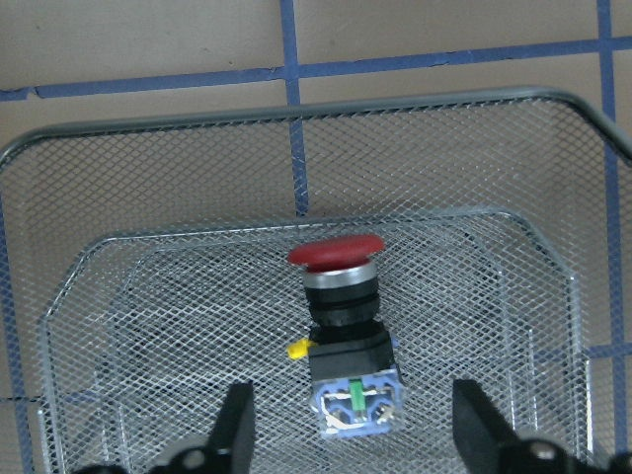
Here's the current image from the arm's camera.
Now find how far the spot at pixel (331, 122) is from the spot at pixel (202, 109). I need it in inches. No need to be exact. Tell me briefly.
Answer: Approximately 4 inches.
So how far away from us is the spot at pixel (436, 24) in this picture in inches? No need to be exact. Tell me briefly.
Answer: Around 14 inches.
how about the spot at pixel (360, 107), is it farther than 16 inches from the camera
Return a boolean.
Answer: false
